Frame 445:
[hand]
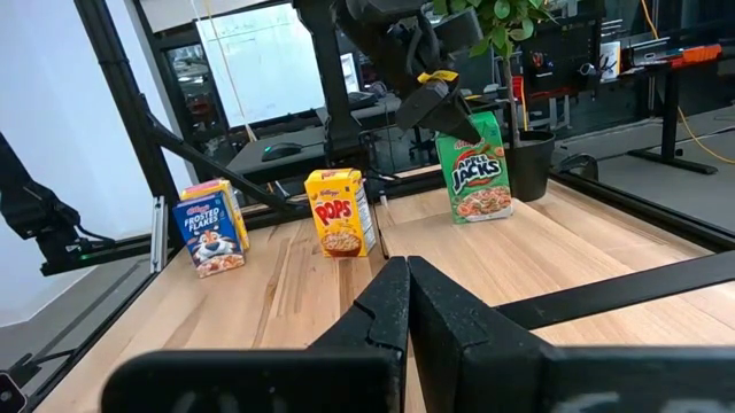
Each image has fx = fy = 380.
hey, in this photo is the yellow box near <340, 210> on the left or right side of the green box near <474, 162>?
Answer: left
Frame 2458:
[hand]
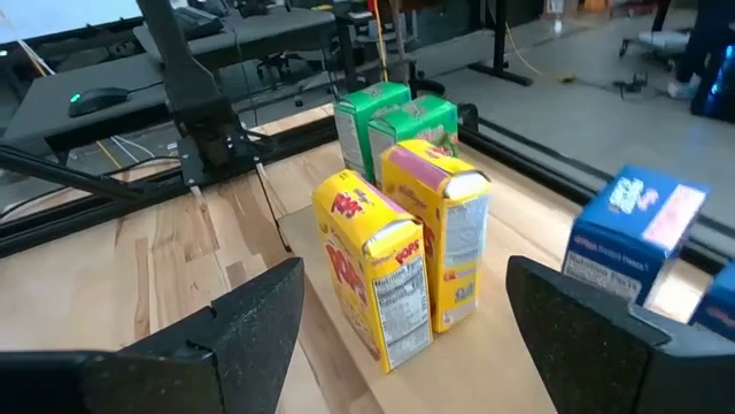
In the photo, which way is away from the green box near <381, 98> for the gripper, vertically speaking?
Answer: down
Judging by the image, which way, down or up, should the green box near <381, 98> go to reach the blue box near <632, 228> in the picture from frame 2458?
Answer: down
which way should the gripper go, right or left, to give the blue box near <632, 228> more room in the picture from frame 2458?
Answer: left
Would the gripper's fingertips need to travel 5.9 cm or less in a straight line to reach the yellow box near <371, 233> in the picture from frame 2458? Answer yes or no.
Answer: No
